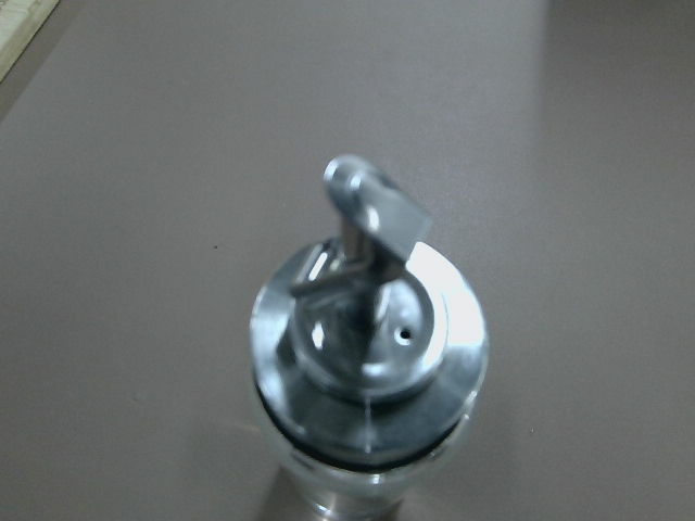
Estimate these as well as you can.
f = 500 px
**Between pixel <576, 259> and pixel <28, 364>, which is nearer the lens?**
pixel <28, 364>

**Between pixel <558, 59> and pixel <43, 219>, which is nearer the lens?**
pixel <43, 219>

**Between pixel <257, 376> and pixel <620, 43>, which is nearer the lens?**
pixel <257, 376>

